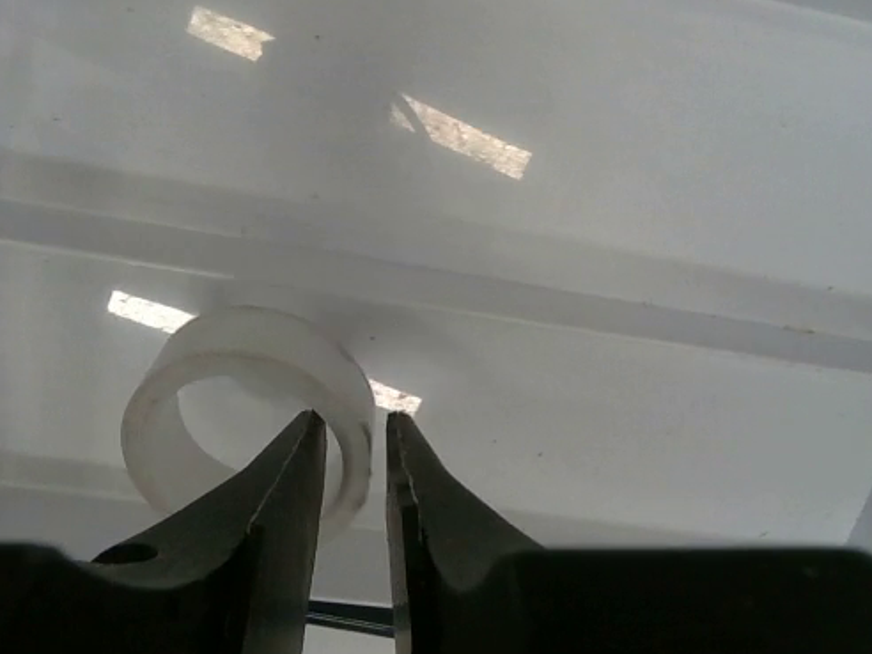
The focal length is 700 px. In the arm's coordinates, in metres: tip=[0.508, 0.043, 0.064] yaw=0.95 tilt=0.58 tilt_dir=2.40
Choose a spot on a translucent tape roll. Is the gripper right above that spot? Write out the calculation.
Translucent tape roll: at (250, 344)
Where the gripper would land: (354, 428)
Error right in the picture ≈ -0.020 m
Error up in the picture ≈ 0.020 m
Picture right, in the arm's axes = (cos(yaw), sin(yaw)) = (cos(0.95), sin(0.95)) = (0.582, 0.813)
Picture up, in the arm's axes = (-sin(yaw), cos(yaw)) = (-0.813, 0.582)
Move = error right · picture right + error up · picture up = -0.020 · (0.582, 0.813) + 0.020 · (-0.813, 0.582) = (-0.028, -0.005) m
Goal = tip + move = (0.508, 0.043) + (-0.028, -0.005) = (0.480, 0.038) m
Distance to move = √((-0.028)² + (-0.005)²) = 0.028 m
Lined up (within 0.02 m)? 0.028 ≥ 0.02, so no
